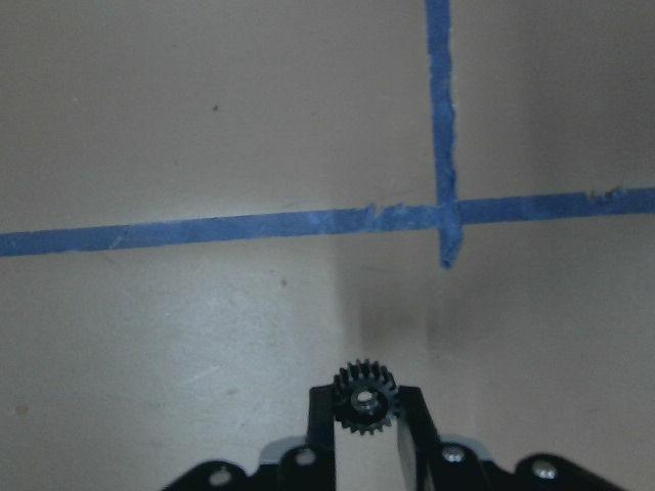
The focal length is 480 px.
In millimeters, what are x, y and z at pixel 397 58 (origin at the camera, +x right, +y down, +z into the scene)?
(28, -76, 194)

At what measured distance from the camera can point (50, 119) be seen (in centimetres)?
20.3

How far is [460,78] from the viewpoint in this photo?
192 mm

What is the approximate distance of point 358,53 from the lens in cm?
19.4

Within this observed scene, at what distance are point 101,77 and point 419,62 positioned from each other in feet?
0.437

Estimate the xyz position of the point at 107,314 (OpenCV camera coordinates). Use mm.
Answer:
(-96, 30, 205)

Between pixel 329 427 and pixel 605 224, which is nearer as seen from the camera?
pixel 329 427

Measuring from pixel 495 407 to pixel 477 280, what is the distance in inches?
2.10

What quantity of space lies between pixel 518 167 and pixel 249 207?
11.1 cm

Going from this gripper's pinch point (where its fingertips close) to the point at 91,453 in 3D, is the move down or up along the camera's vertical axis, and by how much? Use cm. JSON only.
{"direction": "down", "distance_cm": 3.4}

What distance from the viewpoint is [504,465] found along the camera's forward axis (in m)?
0.198

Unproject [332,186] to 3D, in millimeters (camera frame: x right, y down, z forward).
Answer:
(1, -24, 197)

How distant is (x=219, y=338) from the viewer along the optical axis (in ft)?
0.665

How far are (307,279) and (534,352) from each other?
9.8 cm

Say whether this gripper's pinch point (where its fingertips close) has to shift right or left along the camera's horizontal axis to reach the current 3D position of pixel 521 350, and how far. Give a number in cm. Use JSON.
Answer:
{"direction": "right", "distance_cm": 6.7}

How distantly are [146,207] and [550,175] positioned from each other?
0.167 metres

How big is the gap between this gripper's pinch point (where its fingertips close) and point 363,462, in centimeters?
5.3

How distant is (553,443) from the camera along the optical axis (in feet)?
0.644

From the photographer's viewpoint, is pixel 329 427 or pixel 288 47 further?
pixel 288 47

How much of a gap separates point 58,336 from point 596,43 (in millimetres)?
255

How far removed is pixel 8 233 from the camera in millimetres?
207

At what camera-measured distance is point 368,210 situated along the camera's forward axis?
196mm

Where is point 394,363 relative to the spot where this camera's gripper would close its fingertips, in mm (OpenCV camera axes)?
(15, -8, 39)

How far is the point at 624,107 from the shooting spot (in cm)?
18.9

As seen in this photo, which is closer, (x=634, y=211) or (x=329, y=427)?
(x=329, y=427)
